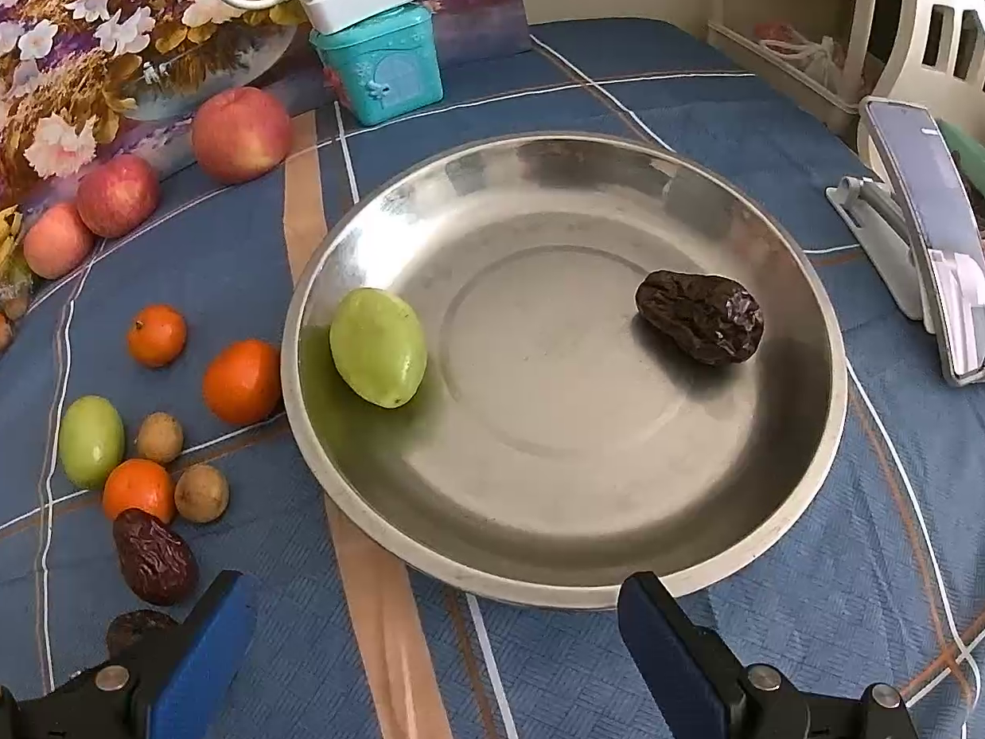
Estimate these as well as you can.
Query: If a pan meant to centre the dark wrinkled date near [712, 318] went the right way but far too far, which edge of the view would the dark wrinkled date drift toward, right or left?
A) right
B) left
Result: B
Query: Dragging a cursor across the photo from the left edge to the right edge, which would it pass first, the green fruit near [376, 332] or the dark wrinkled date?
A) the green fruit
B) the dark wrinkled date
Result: A
